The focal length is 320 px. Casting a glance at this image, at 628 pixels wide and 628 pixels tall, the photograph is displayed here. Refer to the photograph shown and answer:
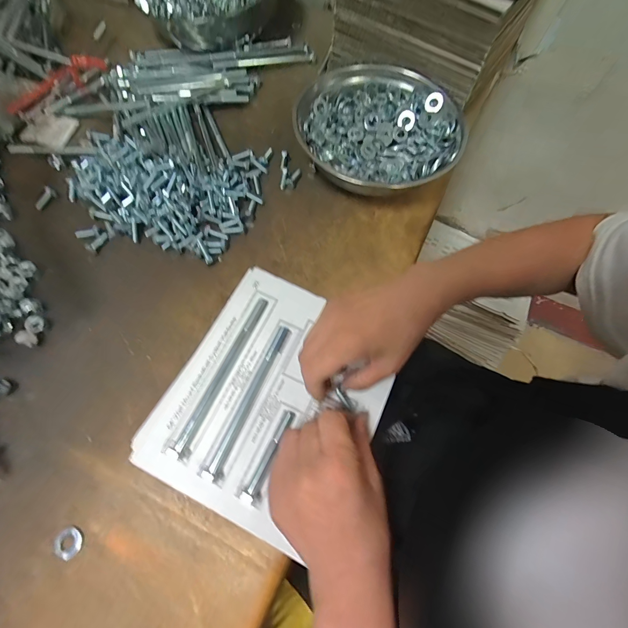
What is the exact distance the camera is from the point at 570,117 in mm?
610

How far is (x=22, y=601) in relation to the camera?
27.2 centimetres

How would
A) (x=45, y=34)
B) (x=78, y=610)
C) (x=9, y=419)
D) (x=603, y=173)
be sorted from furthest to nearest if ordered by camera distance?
(x=603, y=173) → (x=45, y=34) → (x=9, y=419) → (x=78, y=610)

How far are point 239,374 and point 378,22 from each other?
502 mm

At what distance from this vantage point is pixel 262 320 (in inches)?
13.39

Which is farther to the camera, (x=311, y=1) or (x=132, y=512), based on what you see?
(x=311, y=1)

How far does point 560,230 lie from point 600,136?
1.746 feet

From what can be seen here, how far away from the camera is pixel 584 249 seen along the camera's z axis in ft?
0.944

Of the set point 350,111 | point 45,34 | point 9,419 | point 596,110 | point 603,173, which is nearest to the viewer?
point 9,419

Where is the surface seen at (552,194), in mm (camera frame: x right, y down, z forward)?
(577, -291, 766)

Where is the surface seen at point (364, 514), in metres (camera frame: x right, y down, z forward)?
(0.034, 0.134, 0.211)

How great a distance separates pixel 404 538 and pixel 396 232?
0.352m

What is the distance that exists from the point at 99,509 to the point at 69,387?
0.125m

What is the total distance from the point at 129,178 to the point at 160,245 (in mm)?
100

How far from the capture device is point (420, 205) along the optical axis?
0.425 metres

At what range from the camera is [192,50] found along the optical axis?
52.8 cm

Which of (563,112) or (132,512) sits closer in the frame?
(132,512)

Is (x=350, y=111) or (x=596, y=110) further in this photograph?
(x=596, y=110)

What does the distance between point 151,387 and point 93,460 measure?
8.3 cm

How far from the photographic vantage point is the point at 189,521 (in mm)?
297

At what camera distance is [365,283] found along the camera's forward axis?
0.392m

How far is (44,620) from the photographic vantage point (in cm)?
26.7

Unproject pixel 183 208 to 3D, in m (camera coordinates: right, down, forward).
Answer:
(-0.166, -0.134, 0.402)
